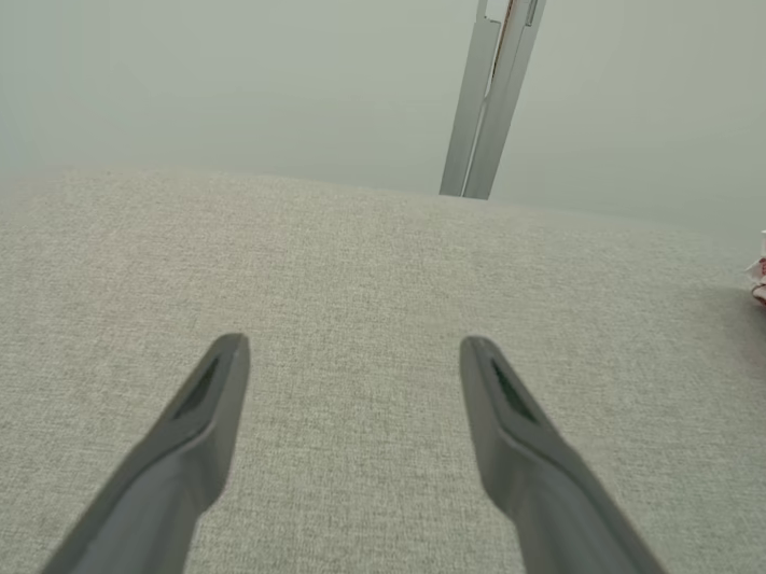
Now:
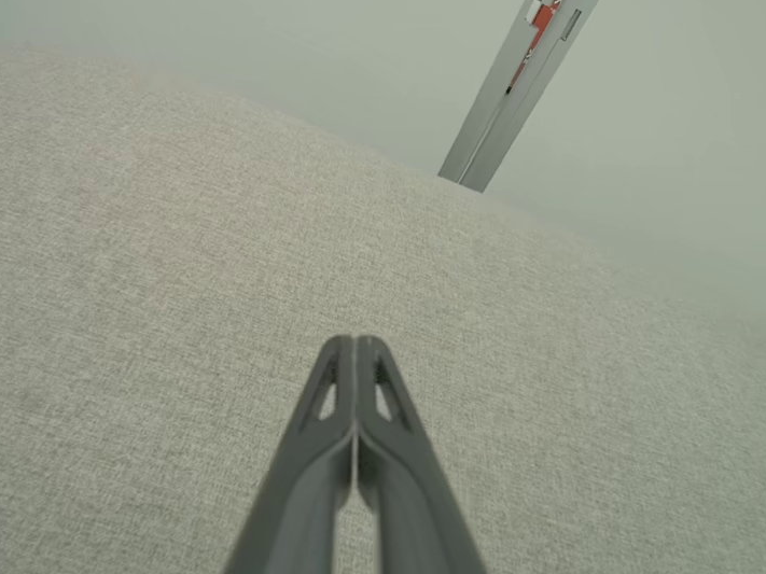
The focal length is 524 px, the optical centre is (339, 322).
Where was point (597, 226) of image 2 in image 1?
[615, 196]
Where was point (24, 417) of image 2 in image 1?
[44, 542]
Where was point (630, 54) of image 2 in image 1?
[600, 21]
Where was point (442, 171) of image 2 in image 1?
[443, 186]
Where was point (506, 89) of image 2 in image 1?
[486, 91]
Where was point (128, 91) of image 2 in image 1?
[113, 195]
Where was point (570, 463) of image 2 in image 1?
[612, 467]
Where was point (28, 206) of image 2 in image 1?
[30, 332]
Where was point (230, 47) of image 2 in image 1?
[212, 123]
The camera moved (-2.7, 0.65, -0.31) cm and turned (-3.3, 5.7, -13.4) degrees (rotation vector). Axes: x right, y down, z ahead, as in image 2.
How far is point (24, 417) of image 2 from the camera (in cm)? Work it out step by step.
In image 1: (44, 542)
Lens distortion: small
Corrected for the turn = (44, 542) rotated by (3.3, -5.7, 13.4) degrees = (-65, 438)
Disparity in x = -65 - 24 = -89 px
Pixels from centre = -65 - 339 = -404 px
Depth = (focal length × move right - pixels from centre × move ahead) / disparity = (524 × (-2.7) - (-404) × (-0.31)) / (-89) = (-1414.8 - 125.24) / (-89) = -1540.04 / (-89) = 17.3 cm
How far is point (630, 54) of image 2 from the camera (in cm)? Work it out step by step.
In image 1: (600, 21)
Lens distortion: small
Corrected for the turn = (600, 21) rotated by (3.3, -5.7, 13.4) degrees = (609, 59)
Disparity in x = 609 - 630 = -21 px
Pixels from centre = 609 - 339 = 270 px
Depth = (focal length × move right - pixels from centre × move ahead) / disparity = (524 × (-2.7) - 270 × (-0.31)) / (-21) = (-1414.8 - (-83.7)) / (-21) = -1331.1 / (-21) = 63.4 cm
